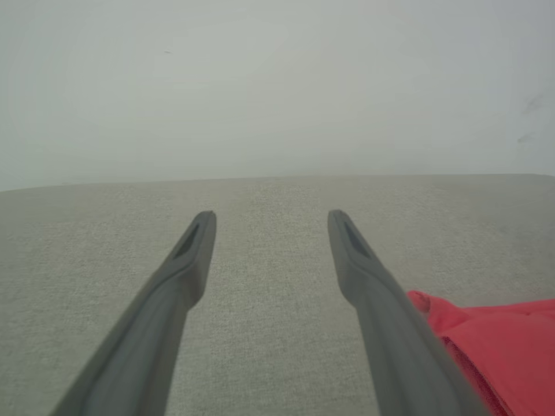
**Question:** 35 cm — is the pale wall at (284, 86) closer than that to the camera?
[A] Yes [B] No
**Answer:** B

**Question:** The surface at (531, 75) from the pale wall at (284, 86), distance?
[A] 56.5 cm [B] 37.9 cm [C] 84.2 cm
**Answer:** A

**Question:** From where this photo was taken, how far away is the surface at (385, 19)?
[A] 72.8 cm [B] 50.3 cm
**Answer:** B

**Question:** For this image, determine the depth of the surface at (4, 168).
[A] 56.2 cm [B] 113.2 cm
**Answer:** A

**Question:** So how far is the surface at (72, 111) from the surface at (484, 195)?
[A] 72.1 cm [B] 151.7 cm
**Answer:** A

